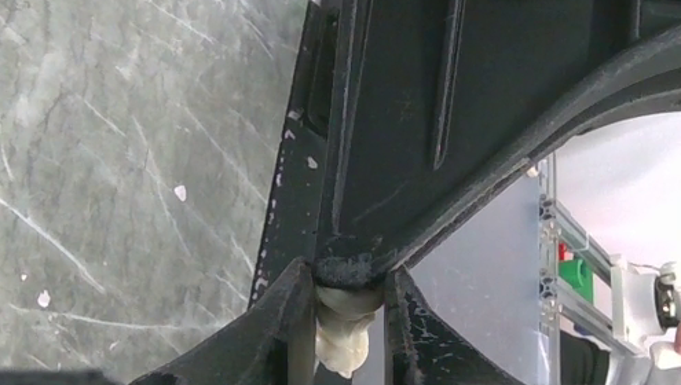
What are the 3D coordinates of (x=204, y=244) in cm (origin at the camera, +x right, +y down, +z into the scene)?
(-8.9, 3.4, 39.7)

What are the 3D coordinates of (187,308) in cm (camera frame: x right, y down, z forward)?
(-9.5, 7.3, 37.9)

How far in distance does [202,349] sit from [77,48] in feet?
1.023

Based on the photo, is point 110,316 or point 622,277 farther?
point 622,277

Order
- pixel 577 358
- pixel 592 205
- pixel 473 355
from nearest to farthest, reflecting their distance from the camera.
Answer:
pixel 473 355 → pixel 577 358 → pixel 592 205

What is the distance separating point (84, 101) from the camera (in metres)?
0.351

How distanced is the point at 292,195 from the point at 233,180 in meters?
0.057

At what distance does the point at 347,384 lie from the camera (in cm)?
47.2

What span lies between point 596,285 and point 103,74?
2.856 ft

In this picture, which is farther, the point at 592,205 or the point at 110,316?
the point at 592,205

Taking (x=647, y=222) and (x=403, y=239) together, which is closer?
(x=403, y=239)

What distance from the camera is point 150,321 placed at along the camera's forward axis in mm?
358

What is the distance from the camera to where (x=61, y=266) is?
32.4cm

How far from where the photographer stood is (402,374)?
7.9 cm

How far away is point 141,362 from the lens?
13.75 inches

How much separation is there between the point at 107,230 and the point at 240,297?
4.09 inches

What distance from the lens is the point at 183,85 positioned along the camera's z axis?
407 mm

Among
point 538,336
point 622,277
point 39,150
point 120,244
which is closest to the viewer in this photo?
point 39,150

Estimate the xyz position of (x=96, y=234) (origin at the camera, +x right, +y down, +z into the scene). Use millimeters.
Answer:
(-137, 24, 343)

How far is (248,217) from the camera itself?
16.93 inches

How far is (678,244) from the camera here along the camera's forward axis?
223.7 centimetres

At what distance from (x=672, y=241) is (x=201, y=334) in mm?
2304

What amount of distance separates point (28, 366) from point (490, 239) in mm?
540
